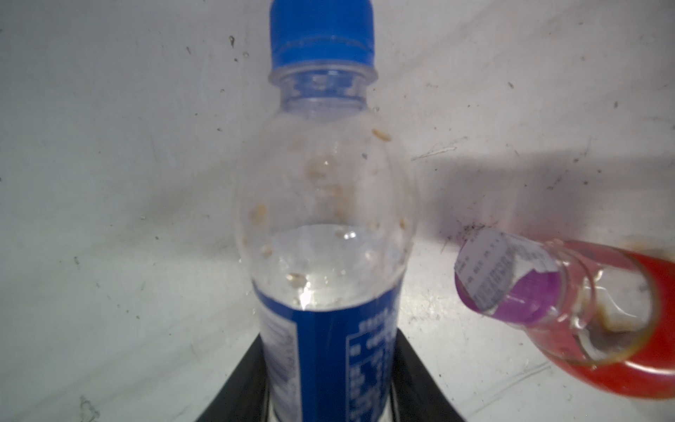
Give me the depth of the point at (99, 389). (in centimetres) 13.8 cm
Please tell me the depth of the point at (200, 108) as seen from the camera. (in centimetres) 10.4 cm
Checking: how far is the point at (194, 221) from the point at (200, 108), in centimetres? 4.9 cm
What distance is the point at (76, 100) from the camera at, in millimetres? 103 mm
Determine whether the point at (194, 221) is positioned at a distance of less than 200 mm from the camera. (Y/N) Y
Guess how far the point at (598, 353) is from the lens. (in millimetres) 82 mm
